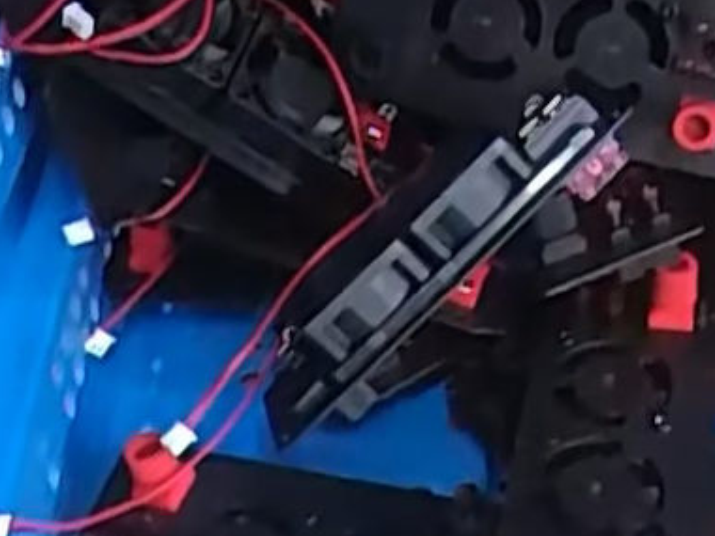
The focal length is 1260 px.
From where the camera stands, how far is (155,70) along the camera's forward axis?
36.7 cm

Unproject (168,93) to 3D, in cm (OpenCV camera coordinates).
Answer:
(-5.5, -5.1, 37.5)

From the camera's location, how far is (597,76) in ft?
1.287

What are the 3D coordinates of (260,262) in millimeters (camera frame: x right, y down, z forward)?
(-32, -2, 430)

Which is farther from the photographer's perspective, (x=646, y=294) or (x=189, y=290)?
(x=189, y=290)

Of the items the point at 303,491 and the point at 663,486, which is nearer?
the point at 663,486

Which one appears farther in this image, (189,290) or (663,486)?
(189,290)

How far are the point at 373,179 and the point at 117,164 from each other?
0.262 ft

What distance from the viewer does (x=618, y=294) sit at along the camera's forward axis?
37.9 cm

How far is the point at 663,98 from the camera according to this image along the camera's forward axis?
38.3 cm

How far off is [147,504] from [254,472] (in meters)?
0.034

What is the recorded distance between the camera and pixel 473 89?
0.404 metres

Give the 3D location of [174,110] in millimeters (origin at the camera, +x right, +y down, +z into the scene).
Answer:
(-54, -47, 382)

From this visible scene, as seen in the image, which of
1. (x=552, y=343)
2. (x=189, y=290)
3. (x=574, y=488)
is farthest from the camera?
(x=189, y=290)

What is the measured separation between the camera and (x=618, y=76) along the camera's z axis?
0.391 meters

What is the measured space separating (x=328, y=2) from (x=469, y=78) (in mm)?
71

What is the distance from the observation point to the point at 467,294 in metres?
0.407

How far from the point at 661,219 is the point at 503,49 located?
79 millimetres

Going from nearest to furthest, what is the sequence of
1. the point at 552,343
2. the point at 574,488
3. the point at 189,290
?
the point at 574,488 < the point at 552,343 < the point at 189,290

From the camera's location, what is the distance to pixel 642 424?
36.2 centimetres

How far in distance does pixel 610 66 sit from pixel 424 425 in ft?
0.482

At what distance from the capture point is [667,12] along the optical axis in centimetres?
37.5

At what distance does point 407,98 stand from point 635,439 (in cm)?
13.3
